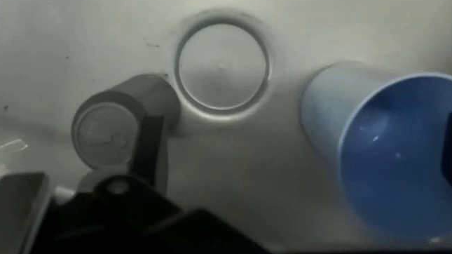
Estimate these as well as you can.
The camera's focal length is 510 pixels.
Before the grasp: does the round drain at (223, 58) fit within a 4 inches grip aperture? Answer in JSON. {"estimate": true}
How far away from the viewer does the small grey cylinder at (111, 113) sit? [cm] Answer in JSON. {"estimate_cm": 16.5}
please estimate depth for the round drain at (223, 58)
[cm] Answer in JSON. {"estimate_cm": 21.9}
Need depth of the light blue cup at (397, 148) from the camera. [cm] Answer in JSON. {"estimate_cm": 20.1}
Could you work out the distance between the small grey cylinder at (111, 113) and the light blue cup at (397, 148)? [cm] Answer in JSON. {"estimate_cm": 11.2}
